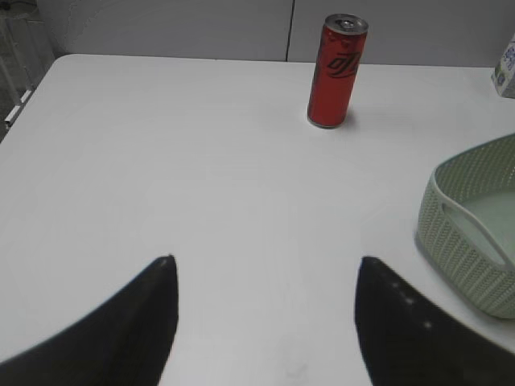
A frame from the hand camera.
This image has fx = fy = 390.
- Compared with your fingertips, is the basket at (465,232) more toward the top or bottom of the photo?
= Top
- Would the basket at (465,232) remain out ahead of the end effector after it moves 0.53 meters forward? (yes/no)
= No
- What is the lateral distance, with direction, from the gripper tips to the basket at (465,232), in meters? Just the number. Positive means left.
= -0.180
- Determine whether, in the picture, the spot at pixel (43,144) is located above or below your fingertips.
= Above
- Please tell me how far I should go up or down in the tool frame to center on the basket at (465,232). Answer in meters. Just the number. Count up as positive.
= -0.095
